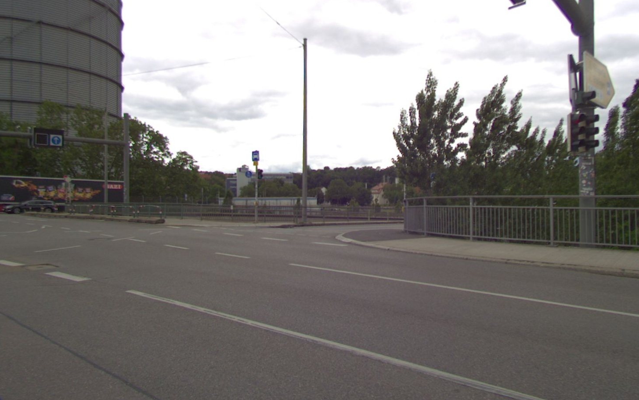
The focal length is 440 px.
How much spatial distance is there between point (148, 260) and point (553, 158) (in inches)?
1077

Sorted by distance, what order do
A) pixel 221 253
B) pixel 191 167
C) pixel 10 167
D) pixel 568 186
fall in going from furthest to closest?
pixel 191 167, pixel 10 167, pixel 568 186, pixel 221 253

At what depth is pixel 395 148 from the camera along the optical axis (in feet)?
56.1

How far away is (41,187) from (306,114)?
37054 mm

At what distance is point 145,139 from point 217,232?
166 feet

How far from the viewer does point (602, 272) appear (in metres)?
8.07

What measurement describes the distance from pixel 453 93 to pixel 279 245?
8.76 metres

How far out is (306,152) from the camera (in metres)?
28.5

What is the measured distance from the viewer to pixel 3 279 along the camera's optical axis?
8452mm

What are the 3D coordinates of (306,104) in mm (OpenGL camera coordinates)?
(-839, 6070, -28544)

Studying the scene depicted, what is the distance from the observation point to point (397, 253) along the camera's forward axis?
37.5 feet

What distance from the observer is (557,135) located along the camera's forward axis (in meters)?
29.4

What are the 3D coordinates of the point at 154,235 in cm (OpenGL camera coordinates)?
(-694, -144, -1883)

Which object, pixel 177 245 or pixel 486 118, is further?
pixel 486 118

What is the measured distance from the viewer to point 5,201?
4785 cm

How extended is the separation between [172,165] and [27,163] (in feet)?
60.4

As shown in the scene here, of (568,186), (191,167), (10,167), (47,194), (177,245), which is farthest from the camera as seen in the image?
(191,167)

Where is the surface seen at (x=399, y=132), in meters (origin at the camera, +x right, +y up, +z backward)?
(3.23, 2.62, -17.44)

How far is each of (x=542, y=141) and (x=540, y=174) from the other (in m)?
1.93

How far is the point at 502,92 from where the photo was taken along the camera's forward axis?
20.7 meters

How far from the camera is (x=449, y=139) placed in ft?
55.7

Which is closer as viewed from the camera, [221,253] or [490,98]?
[221,253]

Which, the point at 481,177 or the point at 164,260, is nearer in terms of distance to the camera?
the point at 164,260
